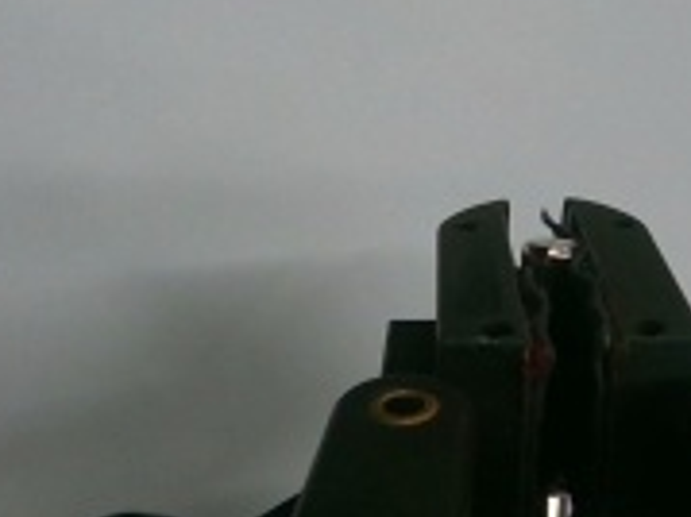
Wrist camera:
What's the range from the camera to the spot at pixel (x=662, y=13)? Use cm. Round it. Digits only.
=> 24
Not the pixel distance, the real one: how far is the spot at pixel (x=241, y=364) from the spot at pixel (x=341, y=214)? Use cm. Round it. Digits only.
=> 4
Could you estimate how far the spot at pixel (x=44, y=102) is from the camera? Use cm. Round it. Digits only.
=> 14
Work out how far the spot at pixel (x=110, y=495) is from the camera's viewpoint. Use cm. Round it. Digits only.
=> 11
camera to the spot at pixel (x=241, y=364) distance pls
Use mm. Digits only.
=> 129
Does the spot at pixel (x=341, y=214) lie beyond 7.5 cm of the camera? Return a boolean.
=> True
